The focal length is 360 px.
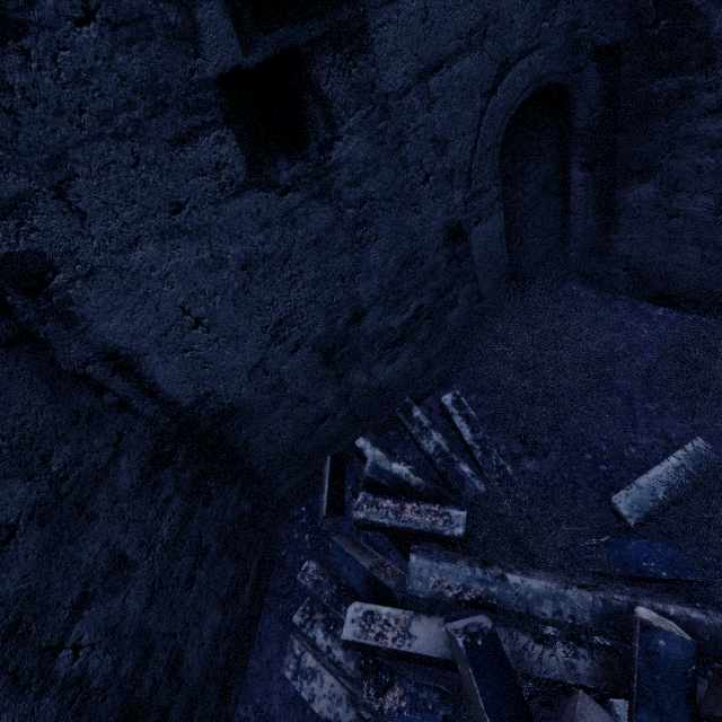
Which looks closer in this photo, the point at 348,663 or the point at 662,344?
the point at 348,663

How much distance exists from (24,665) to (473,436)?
8.96 ft

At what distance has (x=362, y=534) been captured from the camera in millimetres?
2809

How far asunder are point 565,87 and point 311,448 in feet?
11.4

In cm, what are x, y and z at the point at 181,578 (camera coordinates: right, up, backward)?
(-106, -128, -213)

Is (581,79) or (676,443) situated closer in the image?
(676,443)

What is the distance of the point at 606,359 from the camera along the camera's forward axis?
2.88 meters

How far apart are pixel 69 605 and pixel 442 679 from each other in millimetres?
1954

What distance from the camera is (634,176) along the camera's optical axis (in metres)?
2.84

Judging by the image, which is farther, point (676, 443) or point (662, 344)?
point (662, 344)

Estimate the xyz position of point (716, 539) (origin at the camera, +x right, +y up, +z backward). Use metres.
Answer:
(1.78, -0.90, -1.81)

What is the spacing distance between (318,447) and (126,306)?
1761 millimetres

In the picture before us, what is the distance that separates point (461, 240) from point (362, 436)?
186 cm

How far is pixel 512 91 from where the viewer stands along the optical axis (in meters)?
2.56

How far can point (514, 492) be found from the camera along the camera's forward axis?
248cm

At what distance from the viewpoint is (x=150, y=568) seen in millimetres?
1981

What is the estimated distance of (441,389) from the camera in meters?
3.54

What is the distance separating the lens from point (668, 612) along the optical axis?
68.7 inches

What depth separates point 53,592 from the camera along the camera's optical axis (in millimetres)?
1553

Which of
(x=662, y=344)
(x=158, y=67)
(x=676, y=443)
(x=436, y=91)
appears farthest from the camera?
(x=662, y=344)

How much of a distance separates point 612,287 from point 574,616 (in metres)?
3.04

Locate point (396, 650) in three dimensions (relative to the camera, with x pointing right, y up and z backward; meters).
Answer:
(0.18, -1.46, -1.82)

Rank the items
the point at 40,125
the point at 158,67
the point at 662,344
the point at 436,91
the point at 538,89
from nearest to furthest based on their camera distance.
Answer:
the point at 40,125 < the point at 158,67 < the point at 436,91 < the point at 538,89 < the point at 662,344
